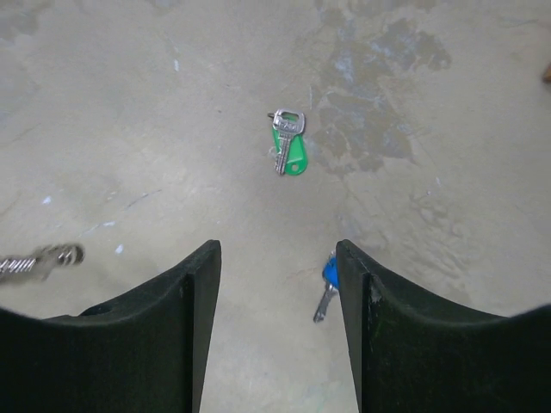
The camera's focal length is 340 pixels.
[request] Does the blue key at (328, 276) sit on the left-hand side of the gripper in this picture? Answer yes or no.
[reply] no
[request] Give me the depth of the blue key at (328, 276). [meters] Answer in a sentence.
[reply] The range from the camera to the blue key at (328, 276) is 0.264 m.
[request] How far must I translate sideways so my jaws align with the green key at (291, 148)? [meters] Answer in a sentence.
[reply] I need to move sideways to line up with the green key at (291, 148), and the move is 0.010 m right.
